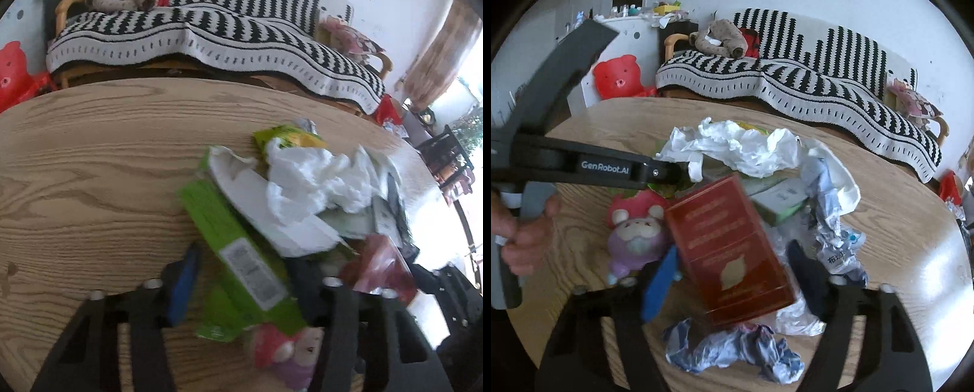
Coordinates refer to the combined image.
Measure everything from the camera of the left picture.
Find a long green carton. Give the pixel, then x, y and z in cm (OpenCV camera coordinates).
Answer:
(240,261), at (-0.1, 3.4, 10.1)

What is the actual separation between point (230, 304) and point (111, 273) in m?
0.09

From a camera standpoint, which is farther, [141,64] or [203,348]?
[141,64]

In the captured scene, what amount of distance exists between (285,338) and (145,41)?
0.81 metres

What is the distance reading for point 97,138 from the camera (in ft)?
0.53

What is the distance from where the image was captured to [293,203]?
0.348 ft

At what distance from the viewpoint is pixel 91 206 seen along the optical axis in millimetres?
128

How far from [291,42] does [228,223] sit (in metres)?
0.82

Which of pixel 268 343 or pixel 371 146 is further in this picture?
pixel 371 146

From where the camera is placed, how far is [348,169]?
13.0 cm

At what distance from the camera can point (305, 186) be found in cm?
11.2

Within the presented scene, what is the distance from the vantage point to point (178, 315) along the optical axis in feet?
0.22

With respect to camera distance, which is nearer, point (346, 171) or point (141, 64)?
point (346, 171)

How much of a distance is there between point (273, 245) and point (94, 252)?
12.6 centimetres

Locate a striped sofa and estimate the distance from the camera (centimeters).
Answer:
(207,47), 55.3 centimeters

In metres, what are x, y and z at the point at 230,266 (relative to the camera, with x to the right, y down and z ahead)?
(-0.006, 0.038, 0.102)

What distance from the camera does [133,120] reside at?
0.19m

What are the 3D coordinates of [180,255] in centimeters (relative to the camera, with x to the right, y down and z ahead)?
(-4.3, 4.2, 13.2)

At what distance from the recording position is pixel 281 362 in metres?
0.08

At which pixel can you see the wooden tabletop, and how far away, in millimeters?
(78, 186), 131 millimeters
